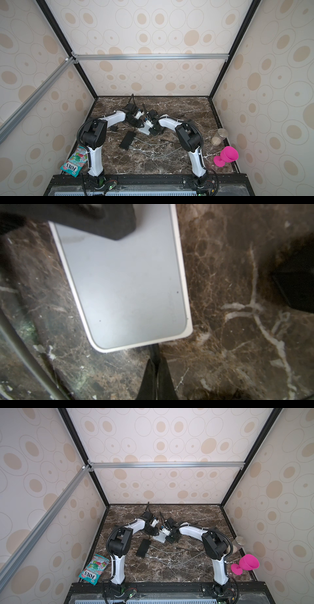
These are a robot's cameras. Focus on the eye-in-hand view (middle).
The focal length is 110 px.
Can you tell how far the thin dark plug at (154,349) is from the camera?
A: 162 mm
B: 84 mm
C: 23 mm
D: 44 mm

B: 84 mm

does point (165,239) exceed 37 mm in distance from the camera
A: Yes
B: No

A: Yes

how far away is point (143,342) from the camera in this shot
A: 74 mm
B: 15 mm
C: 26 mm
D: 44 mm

A: 74 mm

